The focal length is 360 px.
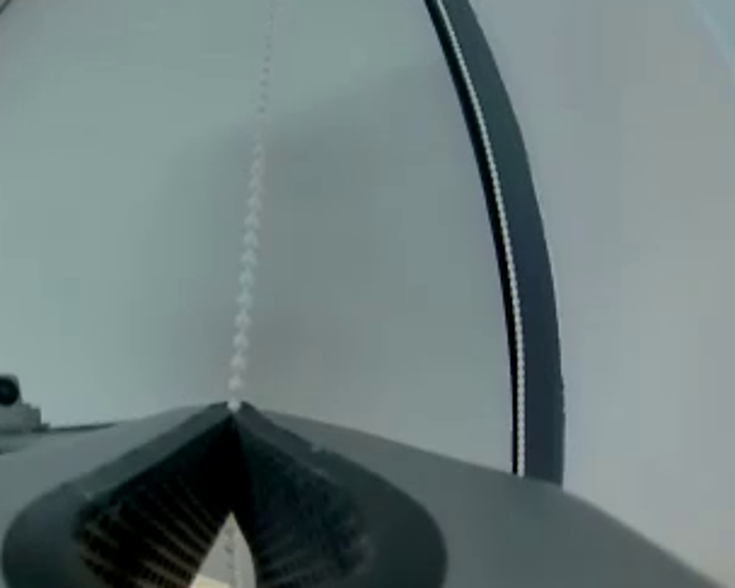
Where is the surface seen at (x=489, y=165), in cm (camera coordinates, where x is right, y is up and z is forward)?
(10.6, 10.3, 30.8)

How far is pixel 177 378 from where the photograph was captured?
391mm

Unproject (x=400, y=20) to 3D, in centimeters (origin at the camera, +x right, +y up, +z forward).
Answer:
(5.3, 27.7, 33.1)

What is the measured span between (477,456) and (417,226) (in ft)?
0.657

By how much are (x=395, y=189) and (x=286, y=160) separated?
0.119m

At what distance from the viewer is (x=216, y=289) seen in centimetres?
38.0

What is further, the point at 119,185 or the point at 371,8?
the point at 119,185

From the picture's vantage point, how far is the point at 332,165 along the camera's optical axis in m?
0.348

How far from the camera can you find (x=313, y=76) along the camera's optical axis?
1.154 feet

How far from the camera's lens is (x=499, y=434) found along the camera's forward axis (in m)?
0.313

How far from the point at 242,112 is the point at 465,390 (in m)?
0.365

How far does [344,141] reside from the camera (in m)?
0.344

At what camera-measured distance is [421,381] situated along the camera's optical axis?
329mm

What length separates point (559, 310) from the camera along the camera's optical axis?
0.291 m

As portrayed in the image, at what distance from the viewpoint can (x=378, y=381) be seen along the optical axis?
33.8 cm

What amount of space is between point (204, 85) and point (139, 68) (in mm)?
164

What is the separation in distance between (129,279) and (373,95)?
378 millimetres

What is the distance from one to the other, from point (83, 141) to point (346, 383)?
567 millimetres

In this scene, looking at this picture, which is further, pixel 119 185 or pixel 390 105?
pixel 119 185

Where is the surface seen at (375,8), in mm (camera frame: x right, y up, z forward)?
(30, 302, 337)

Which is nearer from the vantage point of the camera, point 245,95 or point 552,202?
point 552,202
